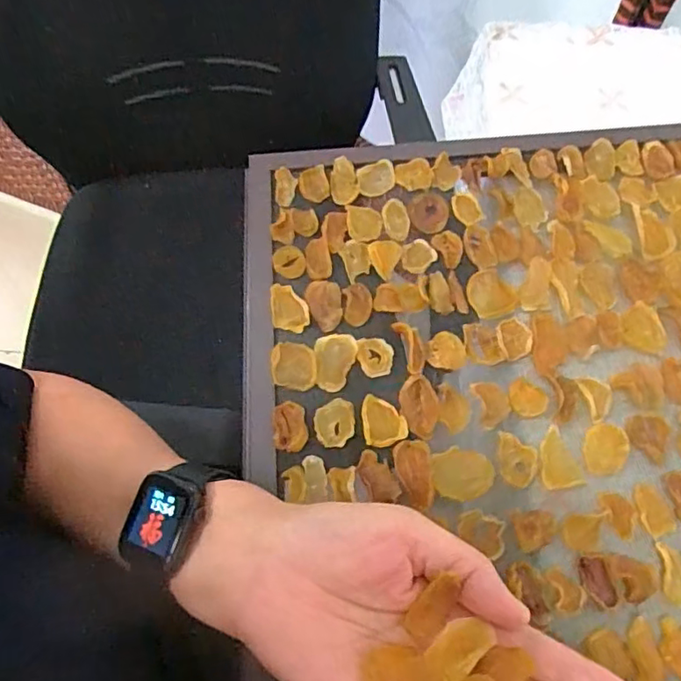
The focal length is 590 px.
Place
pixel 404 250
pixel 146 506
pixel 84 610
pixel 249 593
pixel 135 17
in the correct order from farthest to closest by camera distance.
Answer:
pixel 135 17 → pixel 404 250 → pixel 84 610 → pixel 146 506 → pixel 249 593

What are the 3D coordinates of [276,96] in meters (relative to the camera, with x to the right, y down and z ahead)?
(-0.097, -0.366, 0.903)

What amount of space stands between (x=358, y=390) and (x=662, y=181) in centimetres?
27.4

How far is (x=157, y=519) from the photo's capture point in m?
0.26

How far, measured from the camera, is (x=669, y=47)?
56.7 centimetres

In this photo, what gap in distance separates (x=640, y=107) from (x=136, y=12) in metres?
0.60

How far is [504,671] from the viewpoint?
0.769 ft

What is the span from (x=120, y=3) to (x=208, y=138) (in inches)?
9.68

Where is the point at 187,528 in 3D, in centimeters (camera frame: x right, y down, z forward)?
(-6.9, 8.5, 25.9)

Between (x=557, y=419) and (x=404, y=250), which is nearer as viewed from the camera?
(x=557, y=419)

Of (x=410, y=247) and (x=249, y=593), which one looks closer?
(x=249, y=593)

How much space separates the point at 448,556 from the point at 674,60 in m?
0.52

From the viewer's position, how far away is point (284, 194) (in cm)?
44.9

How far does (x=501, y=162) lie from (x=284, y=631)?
0.36 meters

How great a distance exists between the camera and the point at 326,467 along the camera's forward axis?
0.34 meters

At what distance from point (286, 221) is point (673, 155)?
0.941ft

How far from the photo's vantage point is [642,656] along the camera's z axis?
30.5 cm

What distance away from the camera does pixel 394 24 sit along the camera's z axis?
89.0cm

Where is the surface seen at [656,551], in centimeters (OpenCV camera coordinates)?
(17.1, 11.5, 33.2)

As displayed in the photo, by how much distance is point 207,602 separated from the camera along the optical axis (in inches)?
9.71

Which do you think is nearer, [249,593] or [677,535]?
[249,593]

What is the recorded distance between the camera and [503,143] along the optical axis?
470 mm

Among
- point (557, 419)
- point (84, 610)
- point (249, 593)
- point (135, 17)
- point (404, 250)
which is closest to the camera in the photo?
point (249, 593)
